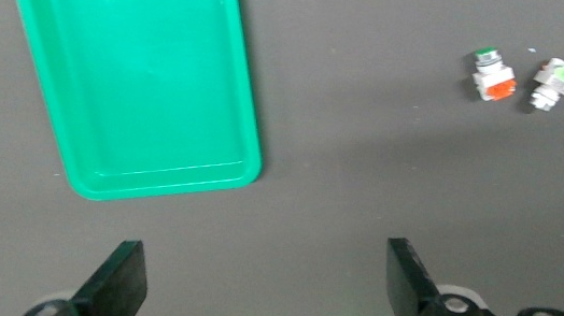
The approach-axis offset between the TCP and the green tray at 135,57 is 38.9 centimeters.
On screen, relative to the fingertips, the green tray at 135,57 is higher.
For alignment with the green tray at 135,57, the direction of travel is left.
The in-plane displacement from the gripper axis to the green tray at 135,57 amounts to 19.8 centimeters to the left and 9.7 centimeters up.
